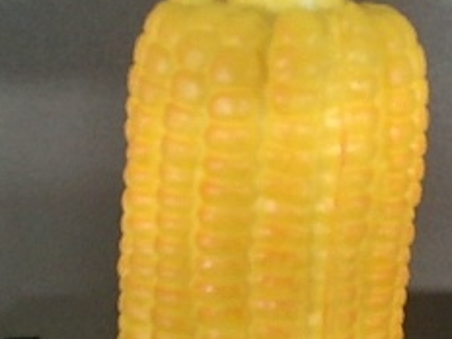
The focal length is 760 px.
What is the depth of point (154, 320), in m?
0.118
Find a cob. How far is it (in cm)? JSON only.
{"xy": [271, 225], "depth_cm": 11.1}
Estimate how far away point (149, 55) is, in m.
0.116
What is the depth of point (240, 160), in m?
0.110
